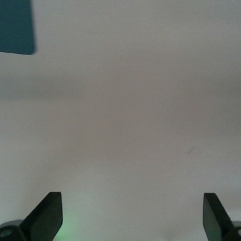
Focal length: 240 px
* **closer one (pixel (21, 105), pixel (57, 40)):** Pixel (57, 40).
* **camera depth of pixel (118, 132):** 0.444 m.
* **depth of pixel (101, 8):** 0.338 m.
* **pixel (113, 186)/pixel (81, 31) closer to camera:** Pixel (81, 31).
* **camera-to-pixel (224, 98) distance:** 0.399 m.
